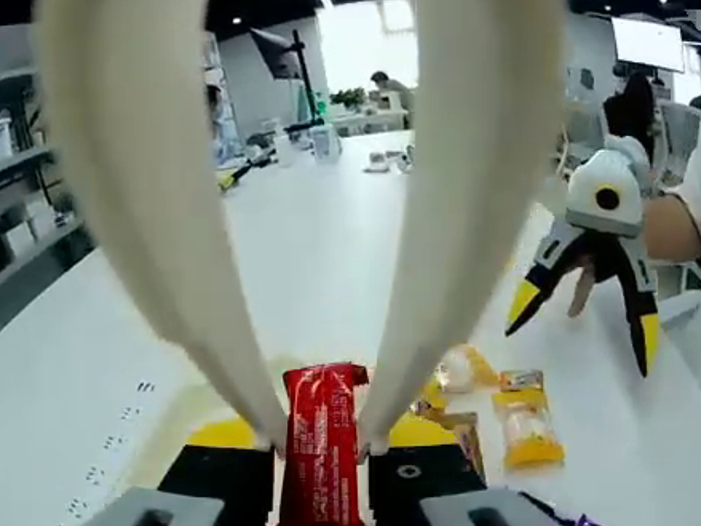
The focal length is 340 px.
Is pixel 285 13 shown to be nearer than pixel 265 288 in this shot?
No

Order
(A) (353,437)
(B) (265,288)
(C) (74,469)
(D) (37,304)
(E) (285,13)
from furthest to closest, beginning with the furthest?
(E) (285,13)
(D) (37,304)
(B) (265,288)
(C) (74,469)
(A) (353,437)

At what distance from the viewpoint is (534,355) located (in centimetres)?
28.6

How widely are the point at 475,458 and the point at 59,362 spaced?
1.778 ft

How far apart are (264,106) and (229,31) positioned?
55.78 inches

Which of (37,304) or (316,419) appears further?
(37,304)

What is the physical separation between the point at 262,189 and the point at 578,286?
0.888 meters

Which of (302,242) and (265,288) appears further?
(302,242)

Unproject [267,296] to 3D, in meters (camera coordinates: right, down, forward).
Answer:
(-0.112, 0.046, 0.447)

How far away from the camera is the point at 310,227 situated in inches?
25.30

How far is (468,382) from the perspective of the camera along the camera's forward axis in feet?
0.860

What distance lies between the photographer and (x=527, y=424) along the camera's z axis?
0.206m

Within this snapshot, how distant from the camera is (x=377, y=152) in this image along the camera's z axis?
118.5 centimetres

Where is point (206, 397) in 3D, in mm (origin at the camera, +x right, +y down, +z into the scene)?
(-127, 121, 267)

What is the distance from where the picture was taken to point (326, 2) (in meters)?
3.889

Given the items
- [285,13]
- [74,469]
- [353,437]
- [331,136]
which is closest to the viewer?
[353,437]

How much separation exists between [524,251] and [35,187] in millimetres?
2803

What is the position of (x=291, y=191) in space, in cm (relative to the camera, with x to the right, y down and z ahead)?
(-16.3, -20.1, 91.6)

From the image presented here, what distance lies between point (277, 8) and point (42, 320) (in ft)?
17.187

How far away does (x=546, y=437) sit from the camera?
0.634ft

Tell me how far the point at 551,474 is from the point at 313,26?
543.7 cm

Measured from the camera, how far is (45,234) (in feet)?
4.867

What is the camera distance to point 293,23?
161.42 inches
